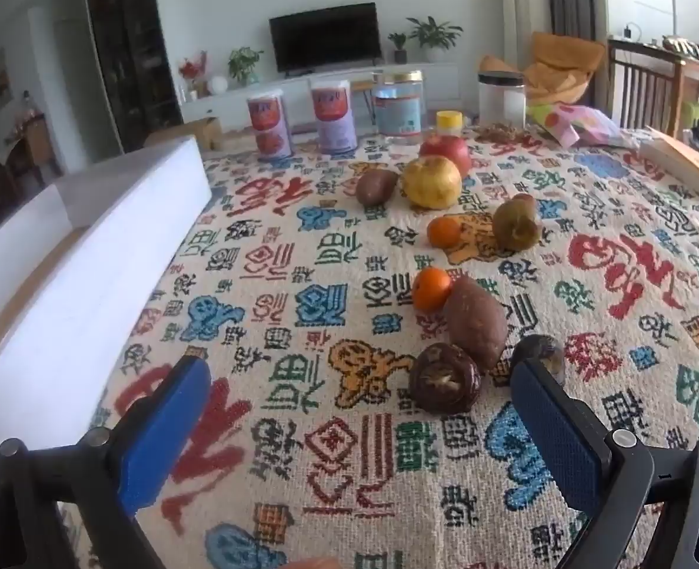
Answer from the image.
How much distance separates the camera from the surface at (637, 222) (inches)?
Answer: 12.0 in.
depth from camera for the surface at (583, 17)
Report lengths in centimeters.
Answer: 156.2 cm.
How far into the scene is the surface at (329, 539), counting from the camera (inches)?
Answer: 6.0 in.
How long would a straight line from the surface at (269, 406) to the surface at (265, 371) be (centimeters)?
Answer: 3.0 cm.
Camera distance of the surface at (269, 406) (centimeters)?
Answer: 22.3 cm.
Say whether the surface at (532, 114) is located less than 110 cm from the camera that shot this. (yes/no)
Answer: Yes.
